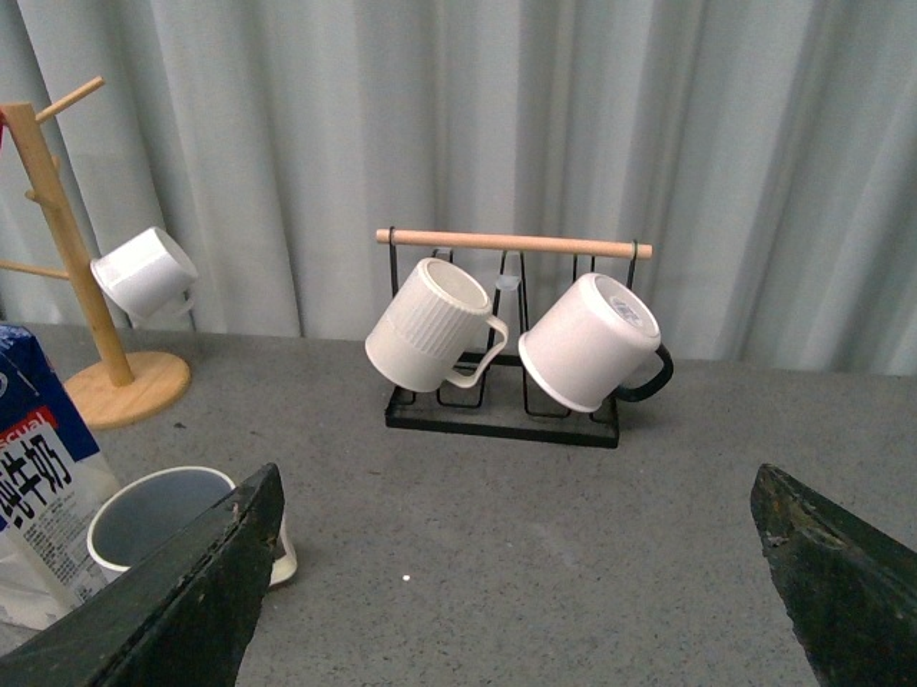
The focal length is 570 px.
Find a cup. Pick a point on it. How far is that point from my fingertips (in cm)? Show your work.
Where the fingertips would meet: at (504, 478), depth ≈ 10.0 cm
Cup: at (437, 314), depth ≈ 47.3 cm
Forward = object depth - fingertip depth = 47.3 - 10.0 = 37.3 cm
Right of the fingertips ≈ -2.6 cm
Down from the fingertips ≈ -5.3 cm
Straight-line distance = √(forward² + right² + down²) = √(37.3² + (-2.6)² + (-5.3)²) = 37.8 cm
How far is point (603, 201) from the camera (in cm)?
61.1
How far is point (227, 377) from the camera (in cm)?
63.7
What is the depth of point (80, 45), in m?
0.545
